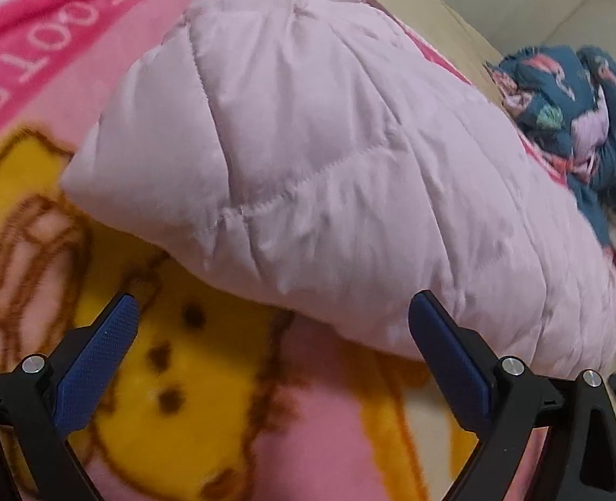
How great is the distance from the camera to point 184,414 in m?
0.142

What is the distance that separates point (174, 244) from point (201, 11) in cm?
9.0

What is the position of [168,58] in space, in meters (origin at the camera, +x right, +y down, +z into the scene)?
(-0.048, -0.066, 0.094)

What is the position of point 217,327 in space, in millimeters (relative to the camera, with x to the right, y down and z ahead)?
(-46, 41, 168)

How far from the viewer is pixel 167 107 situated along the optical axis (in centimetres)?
9.4

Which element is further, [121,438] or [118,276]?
[118,276]

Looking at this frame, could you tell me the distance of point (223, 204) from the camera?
106mm

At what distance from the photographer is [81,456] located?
10.6 cm

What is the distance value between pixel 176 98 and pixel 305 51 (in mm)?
54

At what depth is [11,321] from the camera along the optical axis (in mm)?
108

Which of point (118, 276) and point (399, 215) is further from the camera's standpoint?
point (118, 276)

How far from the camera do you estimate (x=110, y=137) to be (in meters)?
0.092

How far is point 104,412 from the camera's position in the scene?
122 mm

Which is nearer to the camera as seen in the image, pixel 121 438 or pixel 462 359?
pixel 462 359

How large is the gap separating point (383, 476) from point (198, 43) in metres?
0.254

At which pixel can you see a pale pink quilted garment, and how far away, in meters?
[326, 152], 0.113 meters

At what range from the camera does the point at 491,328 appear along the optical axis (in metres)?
0.159

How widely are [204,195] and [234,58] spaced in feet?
0.162
